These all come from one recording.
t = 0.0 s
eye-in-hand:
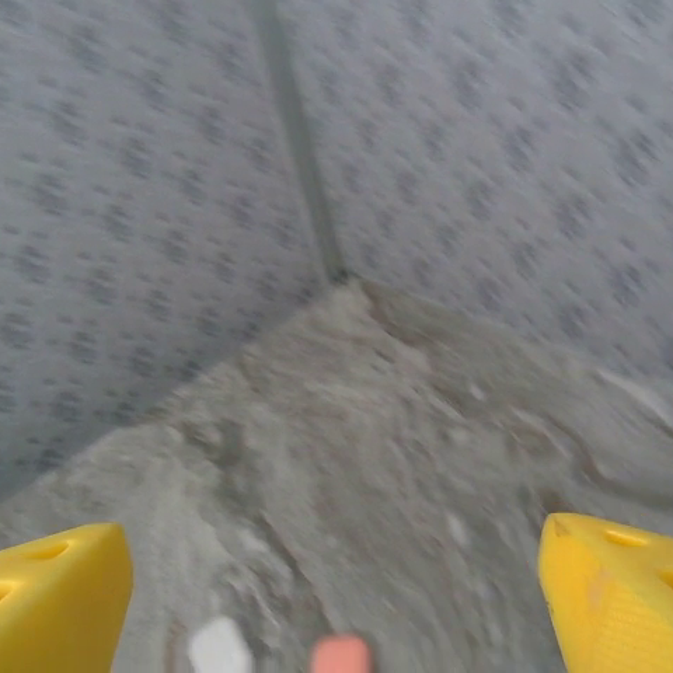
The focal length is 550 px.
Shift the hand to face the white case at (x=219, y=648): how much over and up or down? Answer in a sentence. Pointing the fingers straight at the white case at (x=219, y=648) calls for a shift of 8.9 cm to the left and 33.8 cm down.
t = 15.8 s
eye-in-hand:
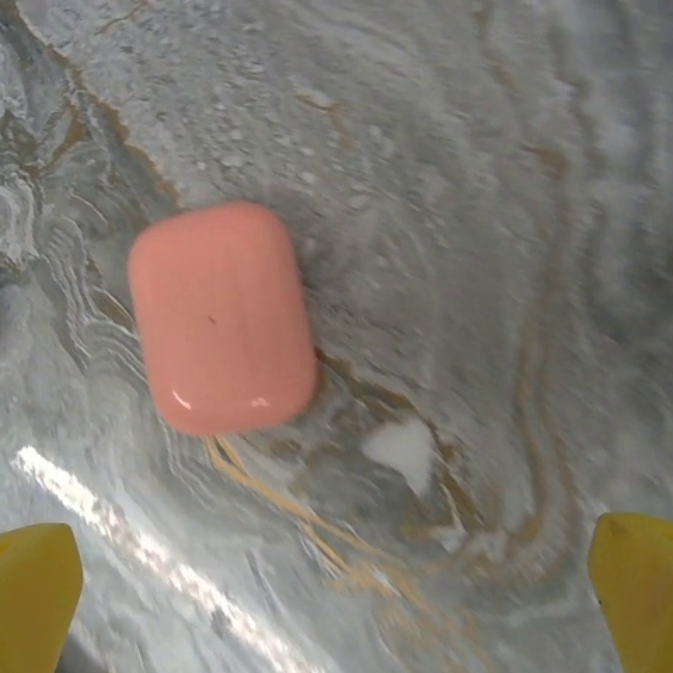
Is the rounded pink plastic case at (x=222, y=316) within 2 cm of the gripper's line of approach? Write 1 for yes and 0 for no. 0
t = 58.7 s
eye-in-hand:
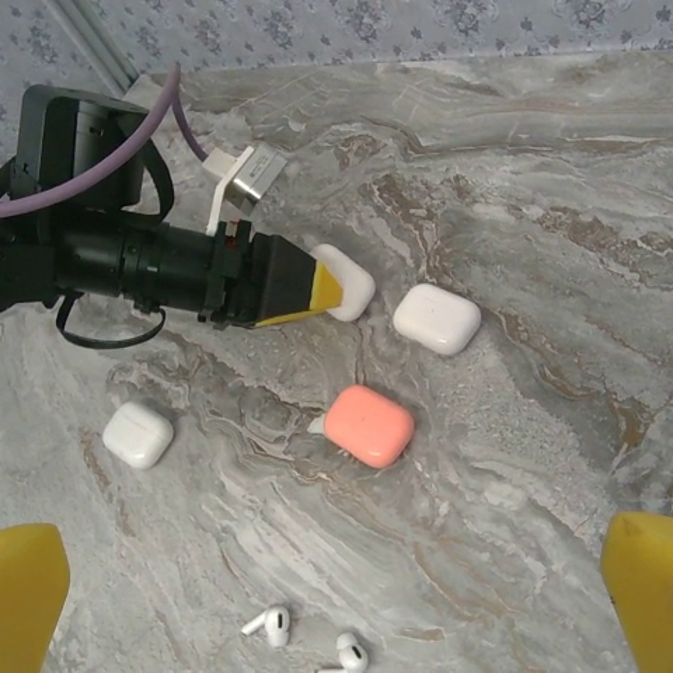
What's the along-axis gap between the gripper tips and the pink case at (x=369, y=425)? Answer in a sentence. Along the tool axis, the pink case at (x=369, y=425) sits beyond the tool tip by 23.1 cm.
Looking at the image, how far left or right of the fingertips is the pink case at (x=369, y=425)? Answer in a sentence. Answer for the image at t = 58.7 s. The arm's lateral step to align the jaws with the pink case at (x=369, y=425) is 2.5 cm to the right.
